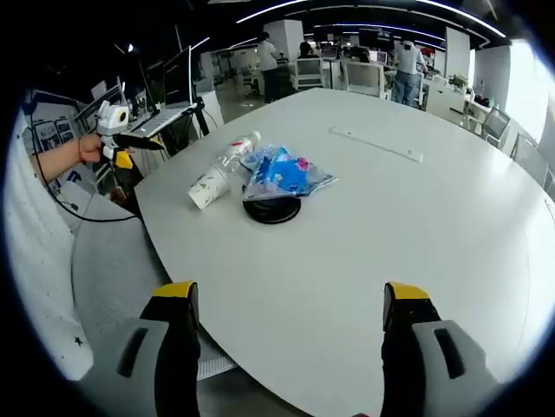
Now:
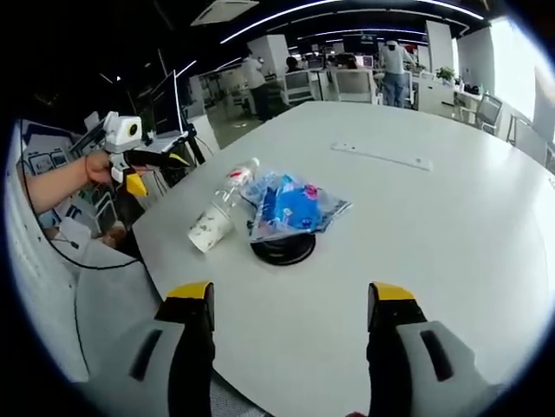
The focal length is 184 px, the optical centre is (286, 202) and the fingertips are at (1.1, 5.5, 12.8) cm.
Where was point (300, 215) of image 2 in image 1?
[289, 181]
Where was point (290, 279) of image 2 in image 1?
[276, 237]
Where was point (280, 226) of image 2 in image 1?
[270, 187]
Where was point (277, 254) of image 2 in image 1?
[265, 213]
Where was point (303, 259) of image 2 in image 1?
[288, 219]
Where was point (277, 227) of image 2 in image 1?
[267, 187]
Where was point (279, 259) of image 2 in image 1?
[267, 217]
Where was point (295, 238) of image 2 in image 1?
[282, 200]
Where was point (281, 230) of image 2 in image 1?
[270, 191]
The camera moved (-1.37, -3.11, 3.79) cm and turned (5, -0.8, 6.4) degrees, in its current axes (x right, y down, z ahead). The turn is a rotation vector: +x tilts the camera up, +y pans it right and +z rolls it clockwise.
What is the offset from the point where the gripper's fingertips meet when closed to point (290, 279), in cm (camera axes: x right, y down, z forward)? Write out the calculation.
Same point in image 1: (276, 237)
Lens distortion: too large to triangulate
Depth by eye ~ 25.6 cm
Right of the camera ~ 0.5 cm
Down from the camera ~ 11.4 cm
From the fingertips = (right, down, depth) - fingertips = (0.5, 11.4, 25.6) - (1.1, 5.5, 12.8) = (-0.6, 5.9, 12.8) cm
Would closing now pinch that exact spot? no
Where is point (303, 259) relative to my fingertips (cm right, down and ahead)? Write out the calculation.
Same point in image 1: (288, 219)
Lens distortion: too large to triangulate
Depth by eye ~ 27.6 cm
Right of the camera ~ 2.6 cm
Down from the camera ~ 8.9 cm
From the fingertips = (right, down, depth) - fingertips = (2.6, 8.9, 27.6) - (1.1, 5.5, 12.8) = (1.5, 3.4, 14.8) cm
Would closing now pinch that exact spot? no
